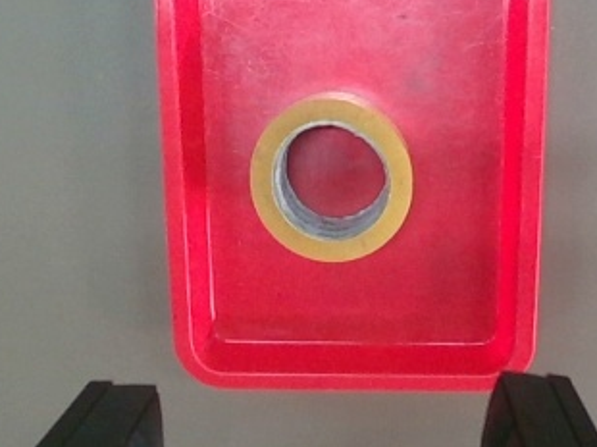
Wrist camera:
With only a small cloth at hand, which would be harder to cover completely, the tape or the red tray seen at (326, 47)? the red tray
Held up at the same distance, which would hide a larger area of the wall behind it, the tape or the red tray seen at (326, 47)? the red tray
